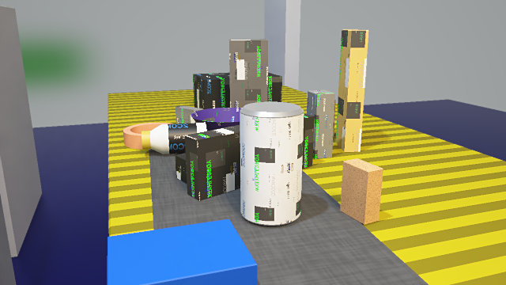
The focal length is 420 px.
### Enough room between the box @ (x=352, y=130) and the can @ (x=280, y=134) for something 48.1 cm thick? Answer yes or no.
no

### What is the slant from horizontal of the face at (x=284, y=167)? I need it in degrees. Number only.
90

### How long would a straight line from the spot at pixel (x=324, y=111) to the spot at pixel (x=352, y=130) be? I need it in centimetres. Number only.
7.4

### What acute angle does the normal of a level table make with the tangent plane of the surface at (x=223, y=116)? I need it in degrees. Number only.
35

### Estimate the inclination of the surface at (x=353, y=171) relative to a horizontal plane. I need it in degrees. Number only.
90

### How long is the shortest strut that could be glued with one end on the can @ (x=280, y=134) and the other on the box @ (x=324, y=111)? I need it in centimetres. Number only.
18.4

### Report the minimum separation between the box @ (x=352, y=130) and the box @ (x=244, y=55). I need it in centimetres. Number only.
19.3

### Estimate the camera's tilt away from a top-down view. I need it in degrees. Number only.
74

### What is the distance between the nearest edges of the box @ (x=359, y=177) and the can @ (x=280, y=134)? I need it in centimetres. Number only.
4.7

